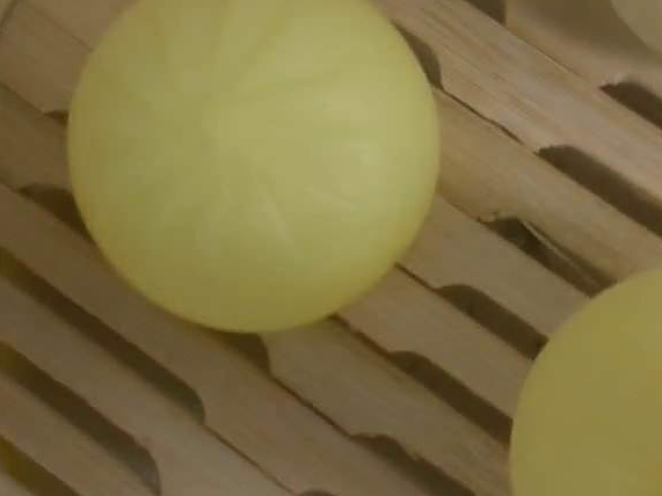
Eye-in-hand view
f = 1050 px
In this image, the depth of the point at x=375, y=181 is roughly fourteen centimetres.
Of the point at x=569, y=362 and the point at x=233, y=351, nearest the camera position is the point at x=569, y=362.
In the comparison between the point at x=348, y=38 and the point at x=626, y=51, the closer to the camera is the point at x=348, y=38.
Along the camera's viewing axis, the point at x=209, y=239 is fourteen centimetres out.
Along the camera's viewing axis, the point at x=354, y=49 is fourteen centimetres out.
